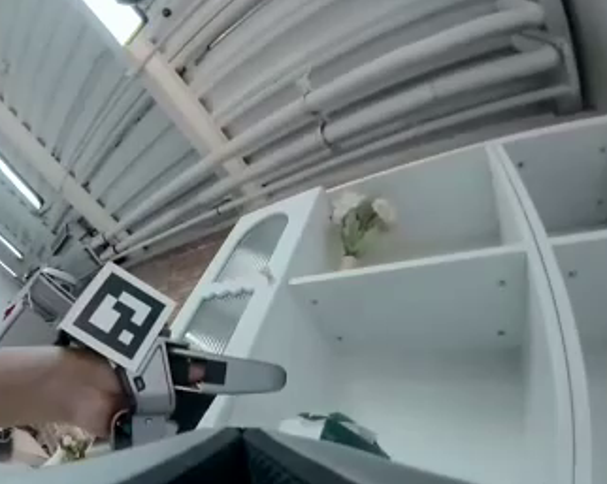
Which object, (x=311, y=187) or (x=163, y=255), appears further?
(x=163, y=255)

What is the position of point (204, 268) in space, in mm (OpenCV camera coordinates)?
(-608, 157, 1678)

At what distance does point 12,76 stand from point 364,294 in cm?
367.1

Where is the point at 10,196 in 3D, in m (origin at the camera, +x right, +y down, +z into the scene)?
(-4.765, -0.958, 3.237)

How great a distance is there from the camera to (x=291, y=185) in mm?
1593

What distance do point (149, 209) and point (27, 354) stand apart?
215.5cm

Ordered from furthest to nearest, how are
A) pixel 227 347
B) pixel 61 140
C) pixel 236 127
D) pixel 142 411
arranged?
pixel 61 140
pixel 236 127
pixel 227 347
pixel 142 411

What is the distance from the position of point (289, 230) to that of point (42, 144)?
3518 mm

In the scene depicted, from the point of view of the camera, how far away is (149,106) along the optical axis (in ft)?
6.223

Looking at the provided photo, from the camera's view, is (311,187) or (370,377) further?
(311,187)

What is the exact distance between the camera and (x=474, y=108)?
108.6 centimetres

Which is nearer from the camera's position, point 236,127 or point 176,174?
point 236,127

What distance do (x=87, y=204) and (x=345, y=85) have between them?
317.8 cm

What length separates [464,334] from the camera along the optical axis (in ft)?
1.580

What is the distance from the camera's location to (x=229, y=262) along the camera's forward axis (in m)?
0.747

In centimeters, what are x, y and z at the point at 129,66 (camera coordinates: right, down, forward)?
(-99.8, -111.5, 141.9)

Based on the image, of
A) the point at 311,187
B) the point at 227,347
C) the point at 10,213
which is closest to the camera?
the point at 227,347

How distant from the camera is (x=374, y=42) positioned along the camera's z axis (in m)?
1.356

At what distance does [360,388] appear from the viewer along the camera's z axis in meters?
0.557

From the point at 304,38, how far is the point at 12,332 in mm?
2906

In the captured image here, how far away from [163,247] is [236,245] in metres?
2.013

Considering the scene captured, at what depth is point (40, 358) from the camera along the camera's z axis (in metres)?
0.140

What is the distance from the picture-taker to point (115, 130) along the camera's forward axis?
2.099m
